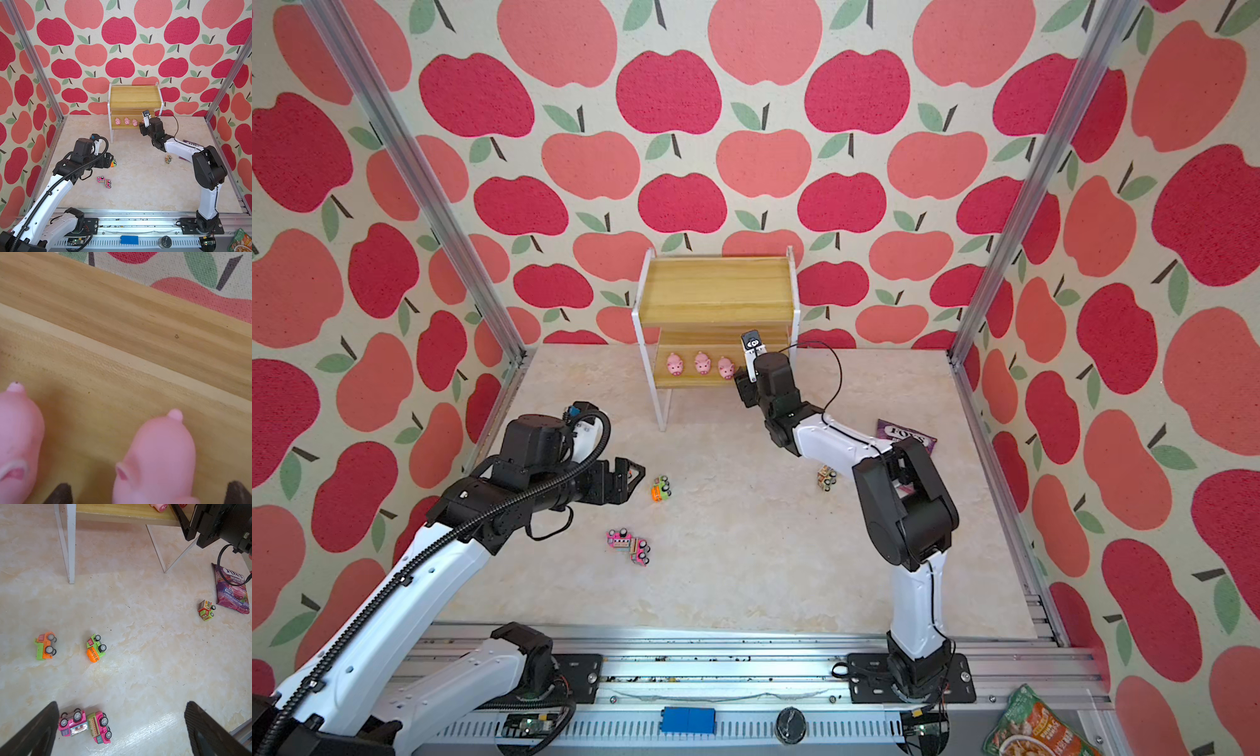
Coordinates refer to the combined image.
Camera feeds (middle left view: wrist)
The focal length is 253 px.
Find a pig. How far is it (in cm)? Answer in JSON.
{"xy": [155, 449], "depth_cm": 9.9}
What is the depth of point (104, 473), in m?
0.114
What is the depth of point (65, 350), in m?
0.156
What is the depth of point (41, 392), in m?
0.135
